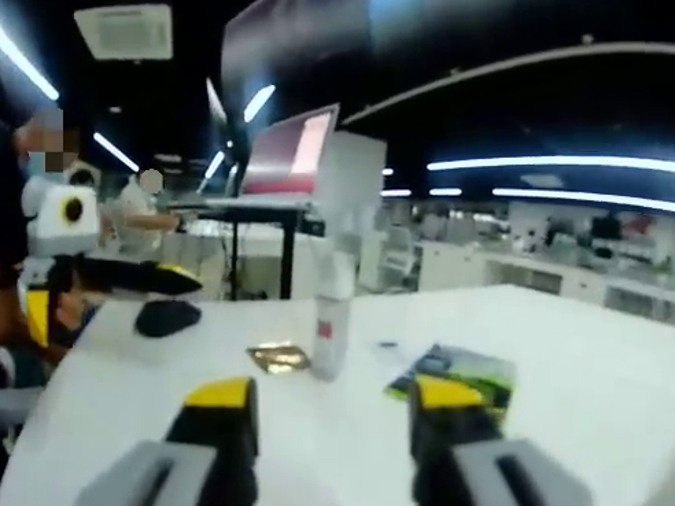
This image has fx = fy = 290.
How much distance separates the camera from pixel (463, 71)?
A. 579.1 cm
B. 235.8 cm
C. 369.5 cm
B
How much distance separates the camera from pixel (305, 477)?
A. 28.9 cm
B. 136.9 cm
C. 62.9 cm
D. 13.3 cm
D
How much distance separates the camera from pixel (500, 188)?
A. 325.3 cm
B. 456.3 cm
B
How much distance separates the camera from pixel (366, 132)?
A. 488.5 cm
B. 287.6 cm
A
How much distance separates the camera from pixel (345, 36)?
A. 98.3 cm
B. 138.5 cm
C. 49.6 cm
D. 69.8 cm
C
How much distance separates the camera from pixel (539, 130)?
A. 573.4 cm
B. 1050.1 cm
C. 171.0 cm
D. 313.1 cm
D
